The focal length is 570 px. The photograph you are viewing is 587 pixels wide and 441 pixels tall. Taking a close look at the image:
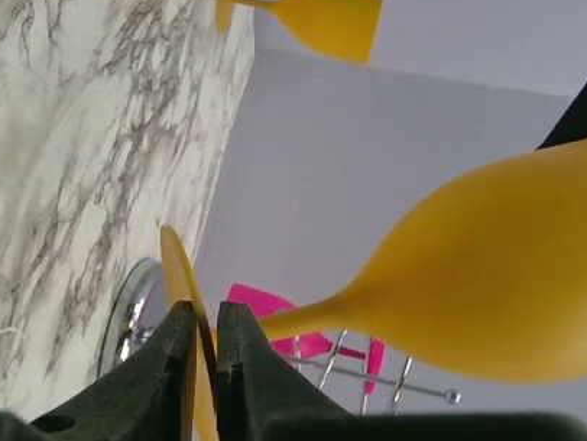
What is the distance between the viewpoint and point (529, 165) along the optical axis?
193 millimetres

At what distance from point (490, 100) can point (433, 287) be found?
79.9cm

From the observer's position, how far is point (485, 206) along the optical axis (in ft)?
0.594

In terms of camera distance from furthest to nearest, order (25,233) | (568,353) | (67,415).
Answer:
1. (25,233)
2. (568,353)
3. (67,415)

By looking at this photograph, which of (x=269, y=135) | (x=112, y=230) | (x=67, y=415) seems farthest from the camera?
(x=269, y=135)

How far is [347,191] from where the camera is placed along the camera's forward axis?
83.7 cm

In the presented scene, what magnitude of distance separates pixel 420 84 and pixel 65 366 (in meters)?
0.707

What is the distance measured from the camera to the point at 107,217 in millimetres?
413

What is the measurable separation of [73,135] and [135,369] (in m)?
0.269

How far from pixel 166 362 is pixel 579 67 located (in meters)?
0.887

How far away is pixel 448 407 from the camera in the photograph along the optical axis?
2.378ft

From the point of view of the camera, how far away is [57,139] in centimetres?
31.2

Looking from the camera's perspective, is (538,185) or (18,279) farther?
(18,279)

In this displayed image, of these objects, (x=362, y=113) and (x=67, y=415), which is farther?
(x=362, y=113)

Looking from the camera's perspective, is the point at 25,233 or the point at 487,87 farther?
the point at 487,87

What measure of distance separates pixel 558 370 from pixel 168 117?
16.07 inches

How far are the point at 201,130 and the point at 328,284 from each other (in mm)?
278

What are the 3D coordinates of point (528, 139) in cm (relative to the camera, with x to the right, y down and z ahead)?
(34.4, -11.9, 88.0)

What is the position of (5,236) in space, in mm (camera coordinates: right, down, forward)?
(-148, 8, 278)

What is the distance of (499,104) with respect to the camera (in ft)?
2.961

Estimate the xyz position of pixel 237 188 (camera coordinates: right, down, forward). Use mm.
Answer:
(-82, -46, 833)

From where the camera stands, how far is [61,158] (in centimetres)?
32.3

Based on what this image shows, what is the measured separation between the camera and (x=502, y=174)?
0.627 ft
